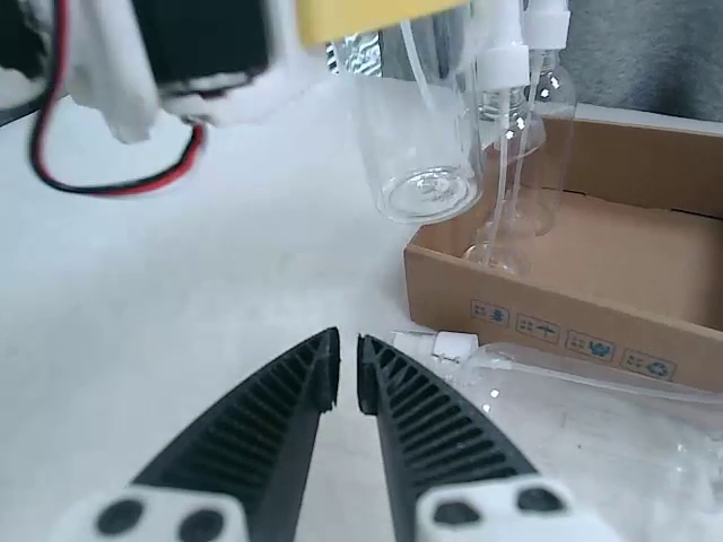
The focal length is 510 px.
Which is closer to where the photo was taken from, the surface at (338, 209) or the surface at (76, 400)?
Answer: the surface at (76, 400)
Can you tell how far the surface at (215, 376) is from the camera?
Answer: 10.3 inches
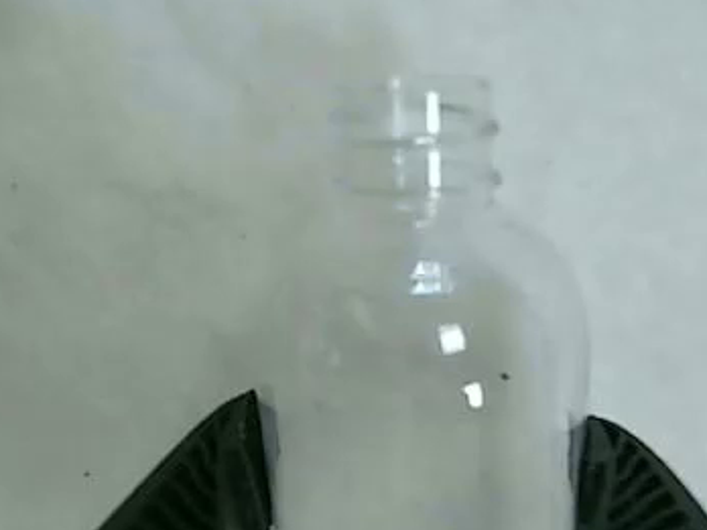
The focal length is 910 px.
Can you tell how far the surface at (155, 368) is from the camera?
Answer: 5.5 inches
